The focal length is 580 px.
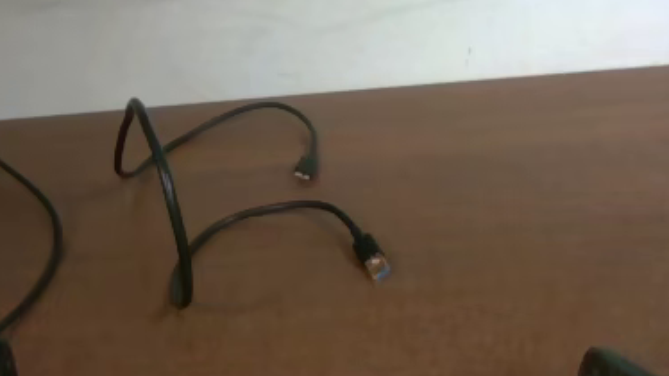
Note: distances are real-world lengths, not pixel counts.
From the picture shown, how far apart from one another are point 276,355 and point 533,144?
29.6 centimetres

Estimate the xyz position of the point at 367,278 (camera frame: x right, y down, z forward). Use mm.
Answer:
(20, 56, 369)

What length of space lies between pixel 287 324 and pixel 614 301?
188 mm

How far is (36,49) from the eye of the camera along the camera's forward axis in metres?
0.589

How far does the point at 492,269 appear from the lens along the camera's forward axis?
36.8 centimetres

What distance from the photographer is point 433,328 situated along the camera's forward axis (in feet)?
1.086

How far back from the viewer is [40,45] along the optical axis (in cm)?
58.6

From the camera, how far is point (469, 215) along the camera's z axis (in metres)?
0.417

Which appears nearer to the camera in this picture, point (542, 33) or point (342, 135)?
point (342, 135)

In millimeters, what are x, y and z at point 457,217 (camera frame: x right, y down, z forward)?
(86, 21, 418)

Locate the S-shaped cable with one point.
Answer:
(169,194)

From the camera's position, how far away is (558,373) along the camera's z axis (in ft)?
0.986

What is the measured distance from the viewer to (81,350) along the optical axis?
0.332 meters

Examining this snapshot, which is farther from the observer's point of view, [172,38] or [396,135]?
[172,38]

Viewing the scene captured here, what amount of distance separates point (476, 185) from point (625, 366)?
0.369m

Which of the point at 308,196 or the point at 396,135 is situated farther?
the point at 396,135

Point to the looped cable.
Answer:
[56, 239]

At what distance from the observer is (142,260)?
40.0 cm

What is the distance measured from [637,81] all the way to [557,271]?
12.50 inches
